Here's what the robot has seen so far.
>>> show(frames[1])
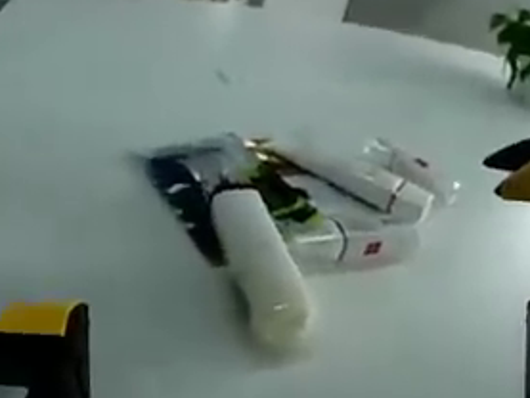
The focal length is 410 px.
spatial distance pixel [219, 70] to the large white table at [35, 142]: 34.3 cm.
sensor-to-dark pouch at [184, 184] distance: 37.1 cm.
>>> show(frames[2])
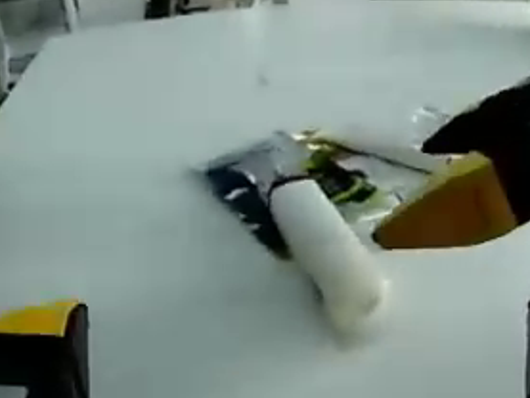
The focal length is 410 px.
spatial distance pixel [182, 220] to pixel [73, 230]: 10.3 cm.
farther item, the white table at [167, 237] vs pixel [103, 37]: Pixel [103, 37].
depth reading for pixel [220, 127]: 48.6 cm.
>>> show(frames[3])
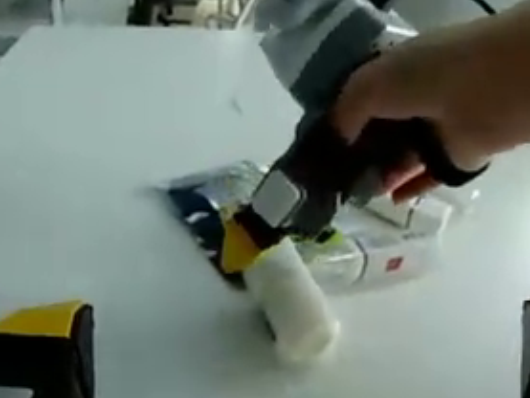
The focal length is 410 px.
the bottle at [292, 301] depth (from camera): 25.7 cm.
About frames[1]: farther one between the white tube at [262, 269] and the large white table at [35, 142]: The large white table.
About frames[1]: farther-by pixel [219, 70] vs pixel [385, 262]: 28.3 cm.
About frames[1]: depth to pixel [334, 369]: 25.0 cm.
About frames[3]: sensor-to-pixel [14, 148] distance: 41.8 cm.
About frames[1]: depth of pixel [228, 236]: 29.2 cm.
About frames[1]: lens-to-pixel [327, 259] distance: 33.5 cm.
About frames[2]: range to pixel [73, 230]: 33.9 cm.
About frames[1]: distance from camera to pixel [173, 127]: 45.4 cm.
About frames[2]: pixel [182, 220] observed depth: 34.9 cm.
